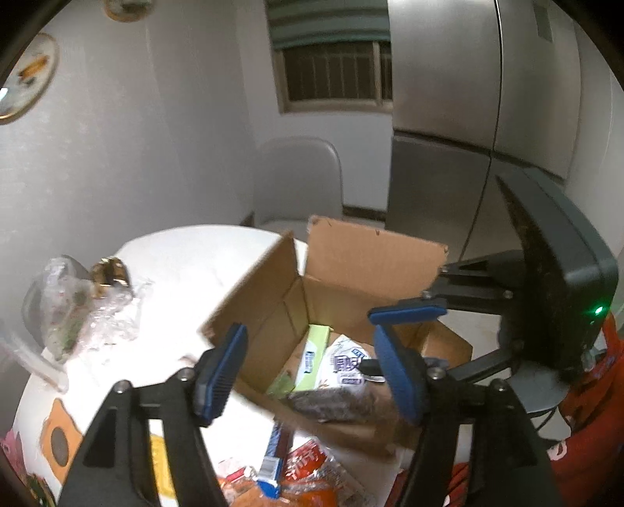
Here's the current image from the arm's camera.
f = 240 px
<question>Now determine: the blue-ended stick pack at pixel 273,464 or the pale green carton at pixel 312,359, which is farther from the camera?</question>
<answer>The pale green carton is deeper.</answer>
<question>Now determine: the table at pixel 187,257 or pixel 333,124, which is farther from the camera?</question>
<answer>Pixel 333,124 is deeper.</answer>
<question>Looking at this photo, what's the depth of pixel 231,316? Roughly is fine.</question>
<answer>The depth is 18 cm.</answer>
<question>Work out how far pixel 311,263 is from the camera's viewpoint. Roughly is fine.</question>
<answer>It's roughly 28 cm from the lens.</answer>
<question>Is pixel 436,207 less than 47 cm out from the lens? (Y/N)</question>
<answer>N.</answer>
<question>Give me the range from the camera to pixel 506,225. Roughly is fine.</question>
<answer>That's 79 cm.</answer>
